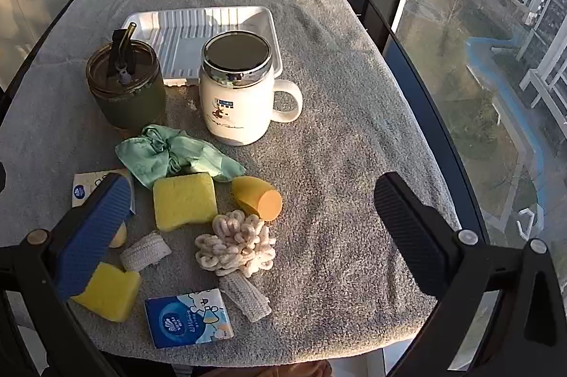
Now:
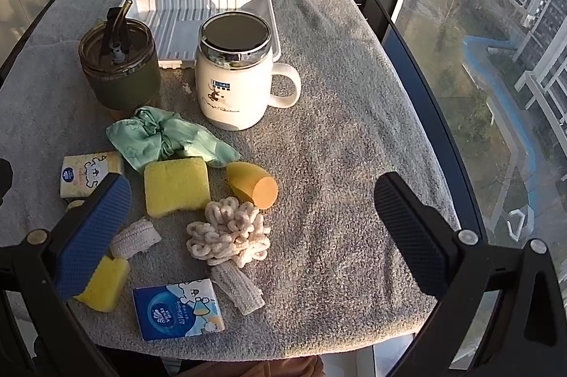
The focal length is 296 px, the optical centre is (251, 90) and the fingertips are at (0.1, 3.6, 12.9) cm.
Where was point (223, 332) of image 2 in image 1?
[232, 338]
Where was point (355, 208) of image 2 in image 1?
[358, 218]
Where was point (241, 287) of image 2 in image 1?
[249, 296]
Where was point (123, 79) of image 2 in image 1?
[130, 99]
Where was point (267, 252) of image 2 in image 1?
[273, 262]
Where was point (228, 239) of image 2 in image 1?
[235, 250]
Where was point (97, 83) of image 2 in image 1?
[105, 104]
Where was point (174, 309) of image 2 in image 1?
[184, 318]
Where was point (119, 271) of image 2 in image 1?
[131, 283]
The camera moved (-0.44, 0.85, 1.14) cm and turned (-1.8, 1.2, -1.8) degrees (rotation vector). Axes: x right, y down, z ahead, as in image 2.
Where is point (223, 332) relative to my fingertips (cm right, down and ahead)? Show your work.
Match in image 1: (232, 338)
Lens distortion: too large to triangulate
Depth ≈ 20.5 cm
Right of the camera ≈ -2.6 cm
Down from the camera ≈ 22.3 cm
From the fingertips = (right, down, depth) - fingertips = (-2.6, 22.3, 20.5) - (0.1, 3.6, 12.9) = (-2.7, 18.7, 7.6) cm
If I closed now, would that point be between the fingertips? no
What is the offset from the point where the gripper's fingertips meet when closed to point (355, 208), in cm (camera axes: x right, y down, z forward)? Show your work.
Match in image 1: (358, 218)
Lens distortion: too large to triangulate
Depth ≈ 29.5 cm
Right of the camera ≈ 11.6 cm
Down from the camera ≈ 13.1 cm
From the fingertips = (right, down, depth) - fingertips = (11.6, 13.1, 29.5) - (0.1, 3.6, 12.9) = (11.5, 9.5, 16.6) cm
If I closed now, would that point be between the fingertips? no
